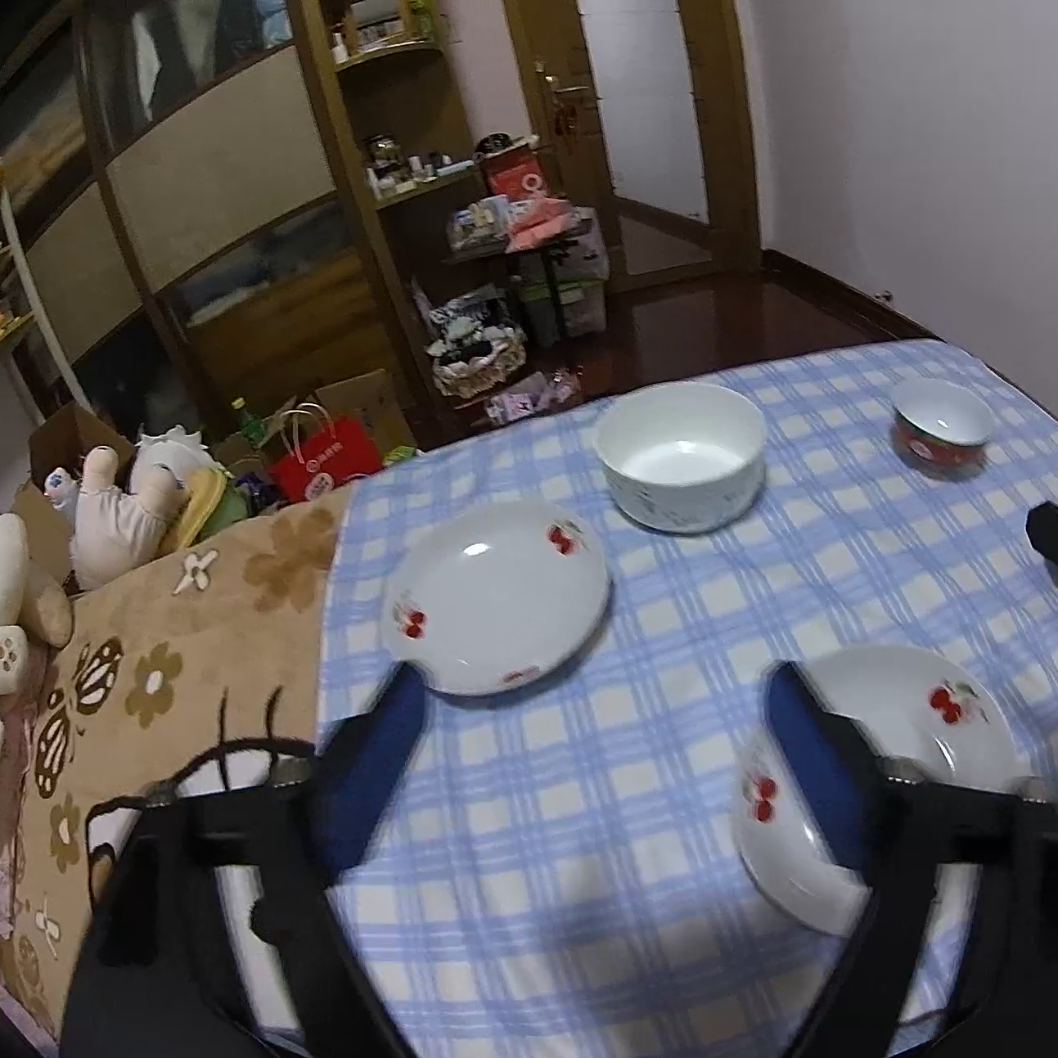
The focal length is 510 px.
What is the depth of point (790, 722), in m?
0.093
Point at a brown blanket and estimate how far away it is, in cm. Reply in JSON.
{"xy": [220, 619], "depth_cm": 45.4}
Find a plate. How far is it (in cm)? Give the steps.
Location: (506, 585)
Endpoints: (390, 651), (600, 546)
Apparent size = sqrt((600 - 390)^2 + (651 - 546)^2) = 235 px
Physical size: about 19.0 cm
Depth = focal length * physical size / apparent size = 510 * 19.0 / 235 = 41.2 cm
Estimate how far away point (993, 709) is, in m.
0.234
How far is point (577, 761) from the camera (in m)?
0.308
